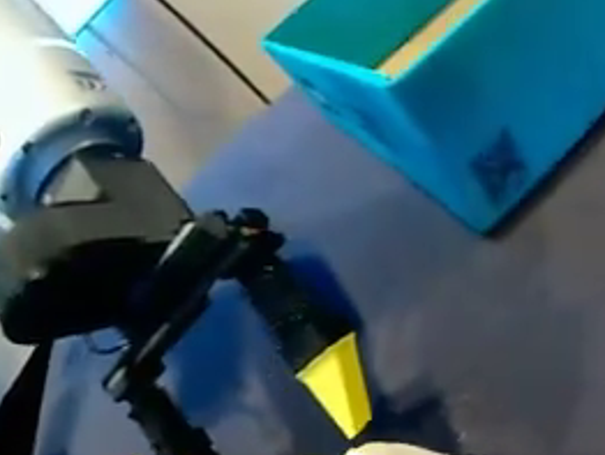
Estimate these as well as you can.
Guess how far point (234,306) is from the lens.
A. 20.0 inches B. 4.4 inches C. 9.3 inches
A
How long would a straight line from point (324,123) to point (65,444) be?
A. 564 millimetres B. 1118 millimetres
A
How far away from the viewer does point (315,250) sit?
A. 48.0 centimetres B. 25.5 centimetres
A
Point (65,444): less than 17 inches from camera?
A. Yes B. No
B
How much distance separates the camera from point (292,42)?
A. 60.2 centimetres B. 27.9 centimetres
A
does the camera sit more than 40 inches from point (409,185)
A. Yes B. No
B
